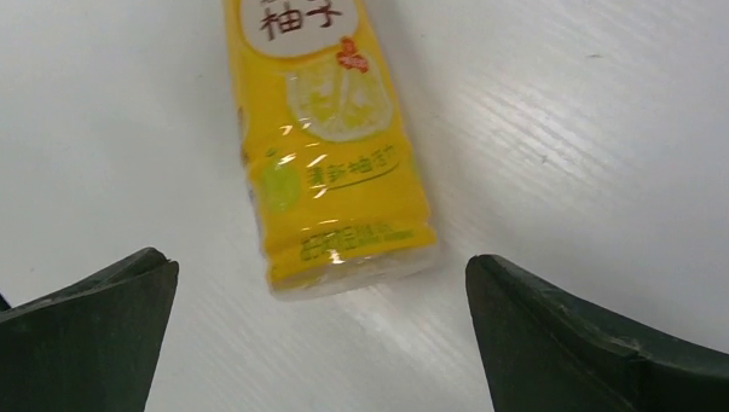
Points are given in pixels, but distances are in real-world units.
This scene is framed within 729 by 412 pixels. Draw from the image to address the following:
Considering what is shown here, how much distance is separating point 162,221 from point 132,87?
3.18 inches

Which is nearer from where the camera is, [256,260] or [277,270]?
[277,270]

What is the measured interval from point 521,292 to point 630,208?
12.4 centimetres

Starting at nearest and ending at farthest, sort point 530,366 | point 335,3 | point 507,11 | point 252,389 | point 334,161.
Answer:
point 530,366 → point 334,161 → point 335,3 → point 507,11 → point 252,389

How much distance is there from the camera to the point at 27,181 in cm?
31.5

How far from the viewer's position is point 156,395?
0.922 feet

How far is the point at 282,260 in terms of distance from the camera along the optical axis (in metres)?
0.180

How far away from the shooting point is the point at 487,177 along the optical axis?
0.755 ft

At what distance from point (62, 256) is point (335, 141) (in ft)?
0.726

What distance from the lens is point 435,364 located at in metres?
0.235

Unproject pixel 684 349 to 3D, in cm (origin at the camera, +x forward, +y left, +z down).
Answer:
(8.6, -5.1, 2.3)

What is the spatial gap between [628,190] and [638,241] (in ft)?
0.067

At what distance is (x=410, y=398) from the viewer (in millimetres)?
238

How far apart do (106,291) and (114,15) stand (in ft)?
0.831

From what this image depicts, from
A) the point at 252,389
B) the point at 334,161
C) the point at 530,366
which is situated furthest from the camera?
the point at 252,389

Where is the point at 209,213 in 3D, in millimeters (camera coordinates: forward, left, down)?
(273, 83, 4)

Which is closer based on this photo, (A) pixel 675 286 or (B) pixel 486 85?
(A) pixel 675 286

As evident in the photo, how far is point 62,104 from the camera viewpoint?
1.009 feet

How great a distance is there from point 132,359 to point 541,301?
0.290 ft

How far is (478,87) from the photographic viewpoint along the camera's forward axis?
0.761 ft

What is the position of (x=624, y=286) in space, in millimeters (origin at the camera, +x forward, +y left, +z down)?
(214, -102, 32)

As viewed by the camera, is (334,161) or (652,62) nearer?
(334,161)

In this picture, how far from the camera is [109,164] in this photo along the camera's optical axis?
11.60 inches
